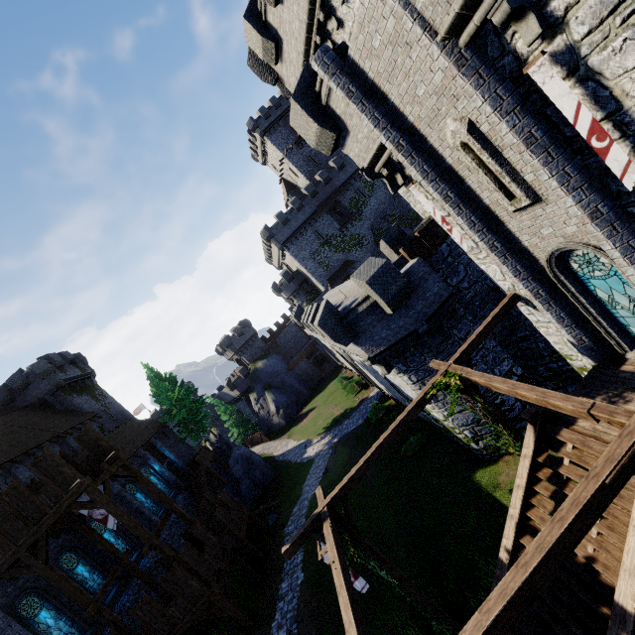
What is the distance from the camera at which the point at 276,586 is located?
1734cm

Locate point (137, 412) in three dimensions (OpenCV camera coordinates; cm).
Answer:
(-4006, 2108, 7062)

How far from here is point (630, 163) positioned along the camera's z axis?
5.36m

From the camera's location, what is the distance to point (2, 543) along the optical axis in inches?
558

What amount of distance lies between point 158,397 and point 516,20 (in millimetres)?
39898

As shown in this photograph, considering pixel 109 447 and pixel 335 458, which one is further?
pixel 335 458

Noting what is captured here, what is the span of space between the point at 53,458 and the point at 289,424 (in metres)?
38.0

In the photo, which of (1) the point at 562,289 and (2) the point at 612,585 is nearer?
(2) the point at 612,585

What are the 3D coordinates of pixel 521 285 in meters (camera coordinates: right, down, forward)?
(6.00, -0.95, 9.34)

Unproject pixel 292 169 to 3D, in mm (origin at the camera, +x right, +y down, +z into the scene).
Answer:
(-4365, -25593, 54781)

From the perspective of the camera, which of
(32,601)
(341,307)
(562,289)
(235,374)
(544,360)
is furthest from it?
(235,374)

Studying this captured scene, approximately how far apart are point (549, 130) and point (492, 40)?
1919mm

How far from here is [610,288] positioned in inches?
319

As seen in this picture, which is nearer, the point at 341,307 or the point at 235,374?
the point at 341,307

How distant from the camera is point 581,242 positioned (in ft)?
24.4

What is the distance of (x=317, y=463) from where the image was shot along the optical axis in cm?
3139

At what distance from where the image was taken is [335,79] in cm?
860

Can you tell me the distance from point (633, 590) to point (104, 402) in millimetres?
45752

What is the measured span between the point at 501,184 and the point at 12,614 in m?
26.6

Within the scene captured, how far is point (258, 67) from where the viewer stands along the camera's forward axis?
1688 cm

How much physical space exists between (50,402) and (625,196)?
4662cm

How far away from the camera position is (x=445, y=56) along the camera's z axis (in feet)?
19.4

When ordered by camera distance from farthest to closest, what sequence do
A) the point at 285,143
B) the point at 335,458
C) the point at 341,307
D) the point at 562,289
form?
1. the point at 285,143
2. the point at 335,458
3. the point at 341,307
4. the point at 562,289
